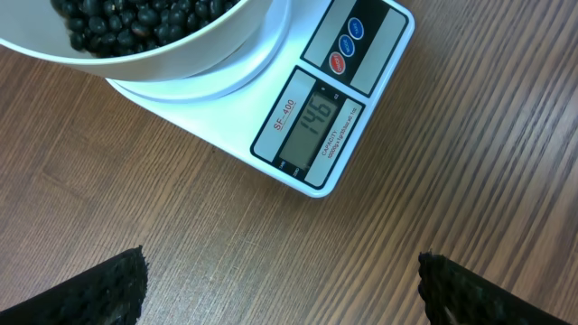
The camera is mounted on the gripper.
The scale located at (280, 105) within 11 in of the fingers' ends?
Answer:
yes
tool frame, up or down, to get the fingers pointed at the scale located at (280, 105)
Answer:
up
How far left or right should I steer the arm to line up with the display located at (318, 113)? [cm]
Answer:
2.0 cm right
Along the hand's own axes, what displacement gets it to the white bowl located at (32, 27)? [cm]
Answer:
13.2 cm left, 6.9 cm up, 9.4 cm forward
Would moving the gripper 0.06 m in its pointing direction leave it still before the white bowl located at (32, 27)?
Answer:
yes
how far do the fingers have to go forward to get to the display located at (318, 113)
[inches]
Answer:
about 4.9 in
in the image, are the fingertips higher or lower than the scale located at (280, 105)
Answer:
lower
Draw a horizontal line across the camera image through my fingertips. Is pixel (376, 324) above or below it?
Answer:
below
